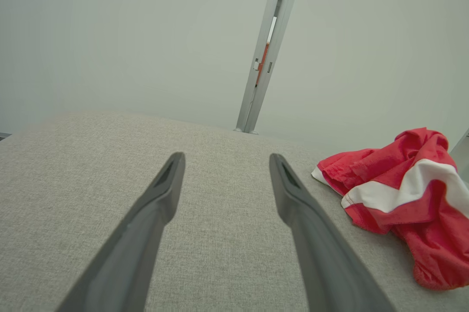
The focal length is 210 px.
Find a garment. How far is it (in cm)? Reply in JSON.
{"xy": [398, 183], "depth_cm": 25.2}
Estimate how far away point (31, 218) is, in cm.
20.6
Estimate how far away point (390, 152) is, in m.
0.262
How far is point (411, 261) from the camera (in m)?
0.246
